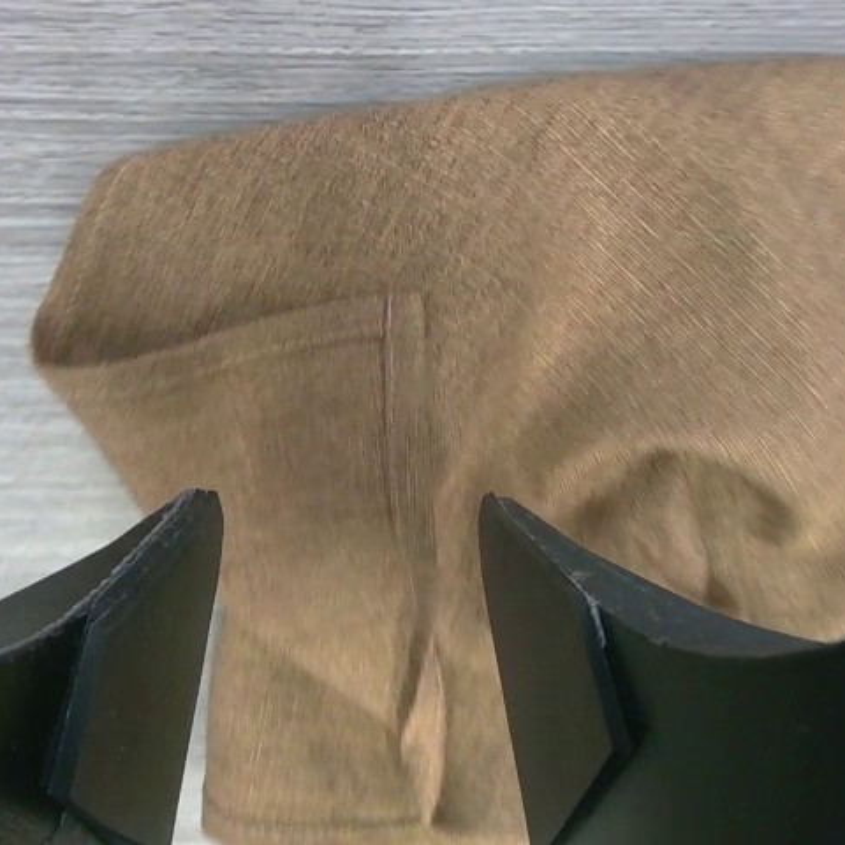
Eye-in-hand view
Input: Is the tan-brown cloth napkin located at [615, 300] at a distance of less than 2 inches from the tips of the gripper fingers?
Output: no
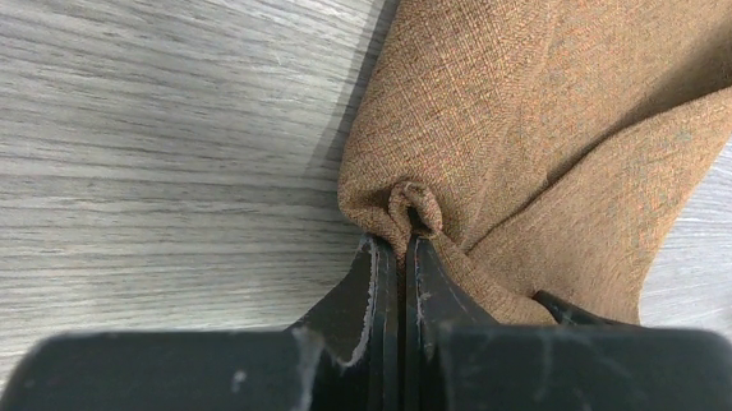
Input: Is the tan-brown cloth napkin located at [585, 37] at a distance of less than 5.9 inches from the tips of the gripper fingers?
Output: yes
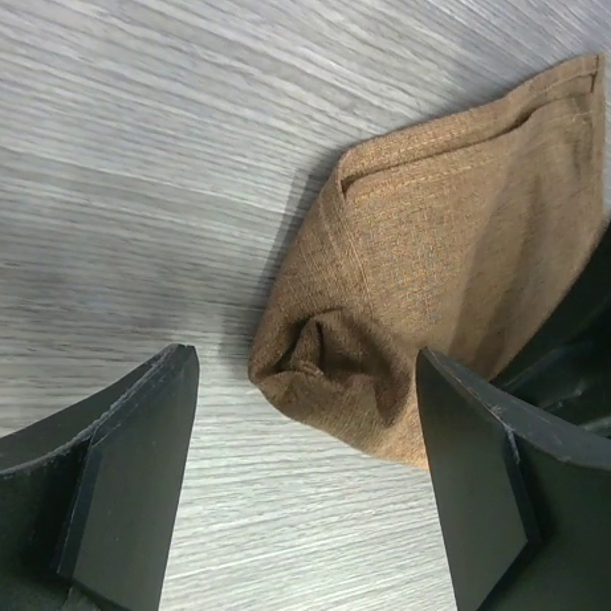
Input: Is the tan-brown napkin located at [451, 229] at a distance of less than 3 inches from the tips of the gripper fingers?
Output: no
